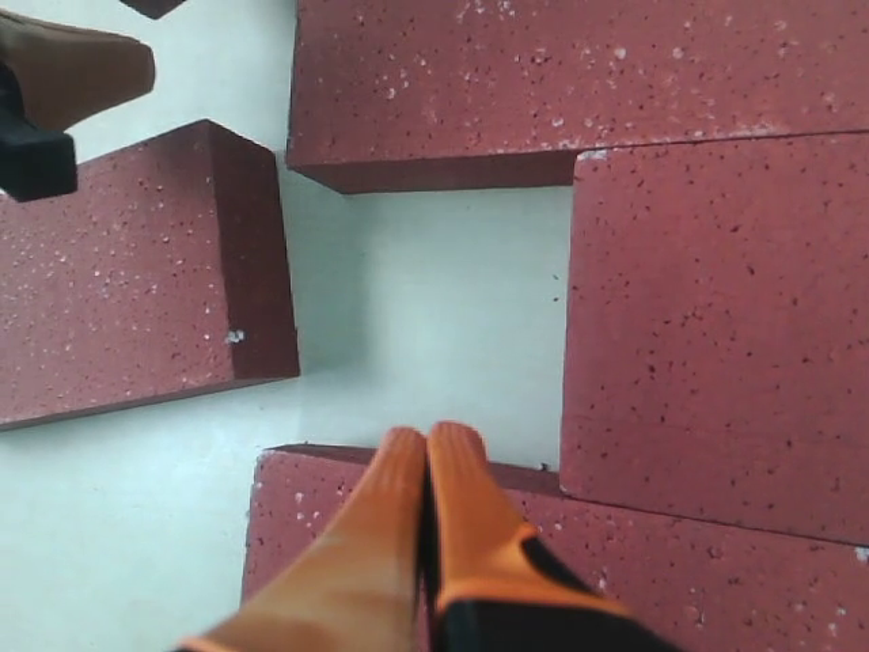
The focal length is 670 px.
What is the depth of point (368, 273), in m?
0.32
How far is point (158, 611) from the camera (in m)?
0.35
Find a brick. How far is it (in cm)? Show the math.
Position in the image: (145, 279)
Opposite edges: (113, 153), (156, 401)
Size in the image = √((156 − 113)² + (401 − 153)²) = 252 px
Real size ≈ 10.7 cm
Distance from the camera = focal length × real size / size in the image = 670 × 10.7 / 252 = 28.4 cm
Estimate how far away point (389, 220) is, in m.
0.32
